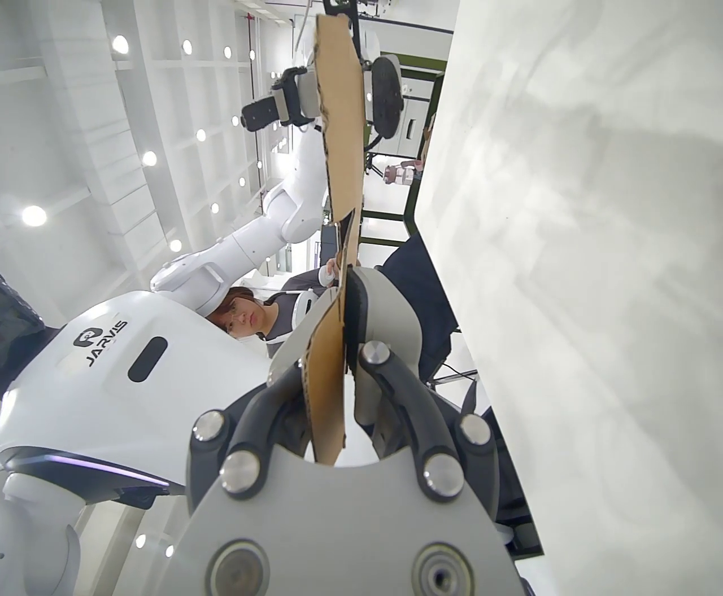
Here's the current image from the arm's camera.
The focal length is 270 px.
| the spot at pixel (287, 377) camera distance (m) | 0.08 |
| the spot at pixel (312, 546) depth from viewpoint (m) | 0.05 |
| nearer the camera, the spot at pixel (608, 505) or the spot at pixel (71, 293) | spot at pixel (608, 505) |
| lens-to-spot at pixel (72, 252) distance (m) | 3.64 |
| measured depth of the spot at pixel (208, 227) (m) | 5.97 |
